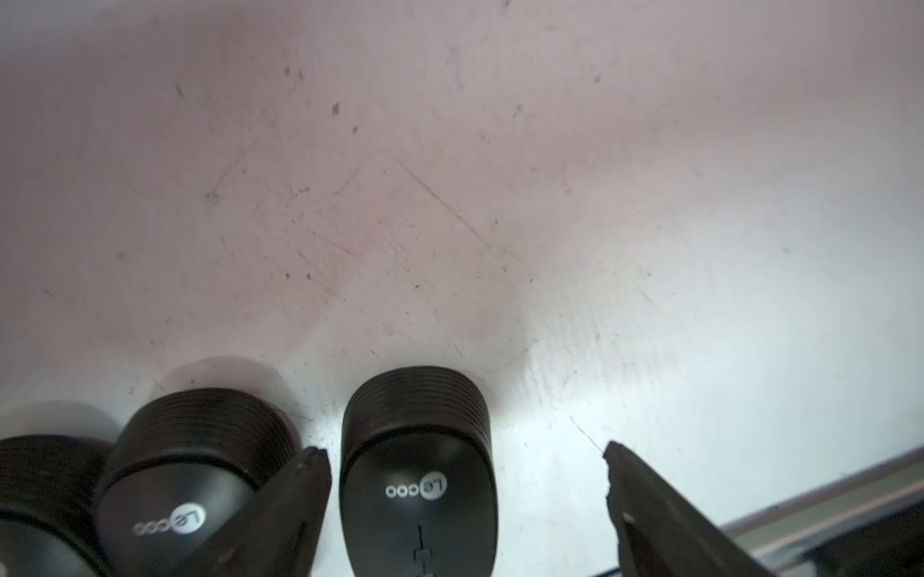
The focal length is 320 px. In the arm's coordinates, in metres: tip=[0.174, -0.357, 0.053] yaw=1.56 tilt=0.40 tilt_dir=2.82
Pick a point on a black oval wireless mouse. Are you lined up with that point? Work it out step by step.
Black oval wireless mouse: pixel (418, 489)
Spot straight below the gripper: (455, 429)
Offset right in the picture ~ -0.013 m
Offset up in the picture ~ -0.018 m
Picture right, in the arm's axes = (cos(yaw), sin(yaw)) = (cos(1.56), sin(1.56)) = (0.011, 1.000)
Picture up, in the arm's axes = (-sin(yaw), cos(yaw)) = (-1.000, 0.011)
Move = offset right * picture right + offset up * picture up = -0.013 * (0.011, 1.000) + (-0.018) * (-1.000, 0.011) = (0.018, -0.013) m
New position = tip + move = (0.174, -0.357) + (0.018, -0.013) = (0.192, -0.370) m
Distance to move = sqrt(0.018**2 + (-0.013)**2) = 0.022 m
Lined up (within 0.02 m)? 0.022 >= 0.02, so no
